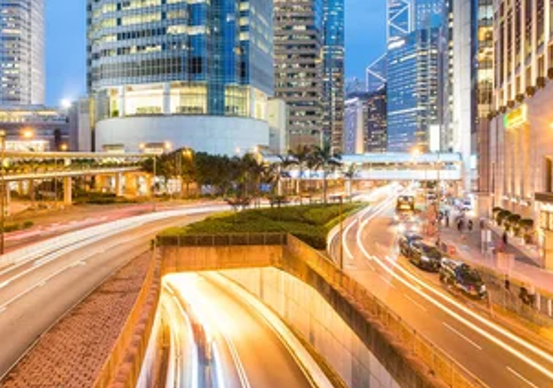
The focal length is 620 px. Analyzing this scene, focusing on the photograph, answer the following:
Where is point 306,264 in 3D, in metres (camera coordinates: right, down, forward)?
(1.51, 3.89, 35.02)

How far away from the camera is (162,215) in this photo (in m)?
72.9

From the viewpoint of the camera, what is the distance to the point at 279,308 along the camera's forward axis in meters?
43.1

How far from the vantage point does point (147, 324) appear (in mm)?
22640

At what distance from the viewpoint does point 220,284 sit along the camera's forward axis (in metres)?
53.2

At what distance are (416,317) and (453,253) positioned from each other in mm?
23331

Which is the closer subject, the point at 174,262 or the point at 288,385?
the point at 288,385

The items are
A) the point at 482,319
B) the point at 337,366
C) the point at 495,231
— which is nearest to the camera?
the point at 337,366

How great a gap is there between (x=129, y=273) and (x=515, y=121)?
4766cm

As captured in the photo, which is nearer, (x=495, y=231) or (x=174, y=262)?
(x=174, y=262)

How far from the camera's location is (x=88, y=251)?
46573mm

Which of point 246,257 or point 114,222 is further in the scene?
point 114,222

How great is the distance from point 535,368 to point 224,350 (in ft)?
50.6

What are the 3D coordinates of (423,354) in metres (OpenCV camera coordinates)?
(4.25, 4.76, 19.53)

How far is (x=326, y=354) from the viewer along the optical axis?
31.3 m

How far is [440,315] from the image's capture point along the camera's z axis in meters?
34.8

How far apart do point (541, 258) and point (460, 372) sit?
142 feet

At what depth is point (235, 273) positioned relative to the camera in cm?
5284

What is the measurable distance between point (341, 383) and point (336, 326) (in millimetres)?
2442

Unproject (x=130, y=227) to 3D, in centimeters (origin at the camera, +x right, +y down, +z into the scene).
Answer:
(-1462, 342, 6046)

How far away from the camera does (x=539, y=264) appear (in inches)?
2169

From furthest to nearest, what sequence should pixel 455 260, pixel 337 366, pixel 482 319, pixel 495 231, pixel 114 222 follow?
pixel 495 231 → pixel 114 222 → pixel 455 260 → pixel 482 319 → pixel 337 366

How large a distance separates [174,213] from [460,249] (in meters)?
33.3
